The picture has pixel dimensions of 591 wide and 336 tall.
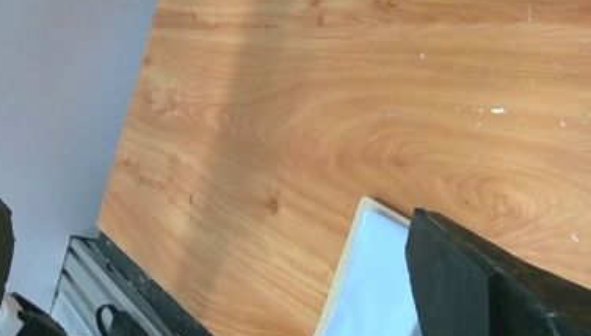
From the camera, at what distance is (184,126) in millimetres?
652

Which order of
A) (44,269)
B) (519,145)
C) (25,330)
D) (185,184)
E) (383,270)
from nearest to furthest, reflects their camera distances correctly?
(519,145) < (383,270) < (25,330) < (185,184) < (44,269)

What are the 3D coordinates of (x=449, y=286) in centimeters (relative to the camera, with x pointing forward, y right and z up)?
(12.6, 2.7, -2.1)

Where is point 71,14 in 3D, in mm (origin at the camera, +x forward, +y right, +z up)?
(773, -267, 182)

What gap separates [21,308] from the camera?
1.670ft

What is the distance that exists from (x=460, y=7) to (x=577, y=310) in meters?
0.325

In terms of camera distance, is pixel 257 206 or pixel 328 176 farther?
pixel 257 206

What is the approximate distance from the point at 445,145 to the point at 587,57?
0.285ft

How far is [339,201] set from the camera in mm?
444

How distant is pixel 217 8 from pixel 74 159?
0.968 ft

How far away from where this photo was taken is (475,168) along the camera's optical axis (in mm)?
362

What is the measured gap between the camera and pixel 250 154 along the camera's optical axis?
1.775ft

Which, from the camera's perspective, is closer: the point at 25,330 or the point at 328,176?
the point at 328,176

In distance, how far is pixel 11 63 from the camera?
74.9 cm

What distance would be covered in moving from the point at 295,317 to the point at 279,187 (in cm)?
9.7

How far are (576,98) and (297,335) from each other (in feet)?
0.757

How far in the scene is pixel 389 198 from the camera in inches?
16.05

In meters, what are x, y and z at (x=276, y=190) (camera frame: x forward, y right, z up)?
(0.502, -0.015, -0.016)

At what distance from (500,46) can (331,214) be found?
152mm

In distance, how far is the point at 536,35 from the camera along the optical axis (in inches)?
13.65

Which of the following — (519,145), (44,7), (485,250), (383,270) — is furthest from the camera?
(44,7)

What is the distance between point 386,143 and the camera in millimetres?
419

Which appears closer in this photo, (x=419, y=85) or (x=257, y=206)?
(x=419, y=85)
